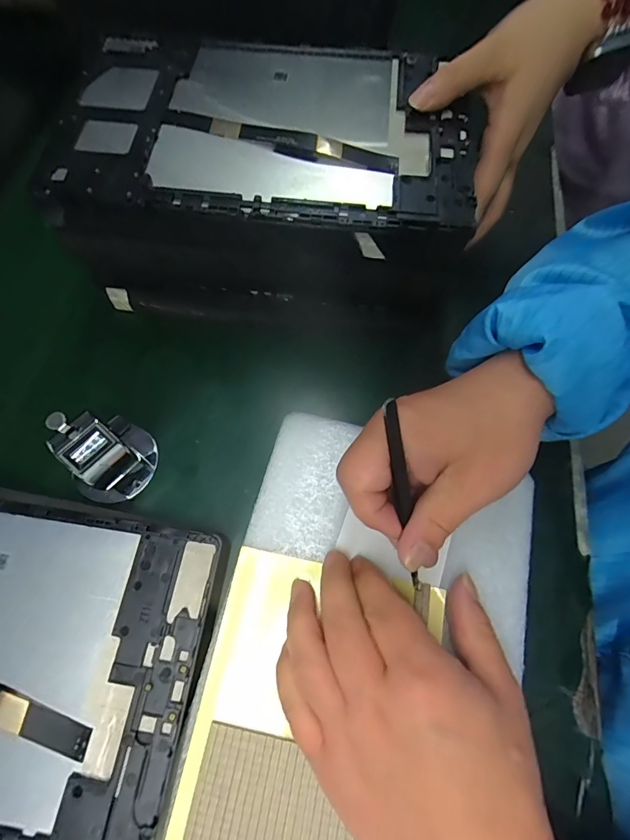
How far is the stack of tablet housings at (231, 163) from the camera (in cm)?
27.2
